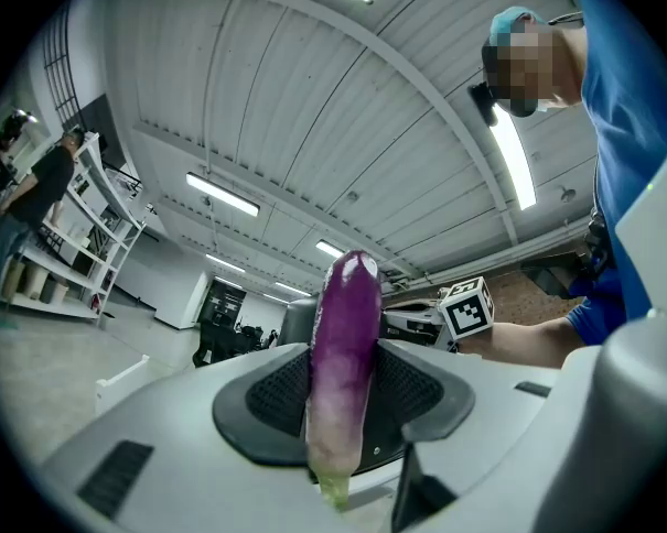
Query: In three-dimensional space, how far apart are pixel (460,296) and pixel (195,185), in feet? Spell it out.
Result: Ten feet.
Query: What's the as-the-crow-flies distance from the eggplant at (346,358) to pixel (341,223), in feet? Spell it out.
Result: Eight feet.
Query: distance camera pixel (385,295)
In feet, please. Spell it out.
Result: Fourteen feet.
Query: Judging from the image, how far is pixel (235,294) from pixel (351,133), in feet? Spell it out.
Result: Twenty-two feet.
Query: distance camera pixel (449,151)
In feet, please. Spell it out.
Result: Four feet.
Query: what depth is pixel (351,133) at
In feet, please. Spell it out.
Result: Four feet.
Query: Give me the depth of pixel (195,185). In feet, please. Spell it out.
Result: Six feet.
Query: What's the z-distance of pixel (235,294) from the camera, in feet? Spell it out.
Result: Twenty feet.
